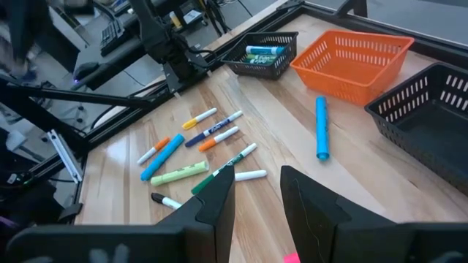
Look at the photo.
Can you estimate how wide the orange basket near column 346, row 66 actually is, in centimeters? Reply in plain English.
The estimated width of the orange basket near column 346, row 66 is 16.5 cm.
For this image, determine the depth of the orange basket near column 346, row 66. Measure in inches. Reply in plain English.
The orange basket near column 346, row 66 sits 17.3 in from the camera.
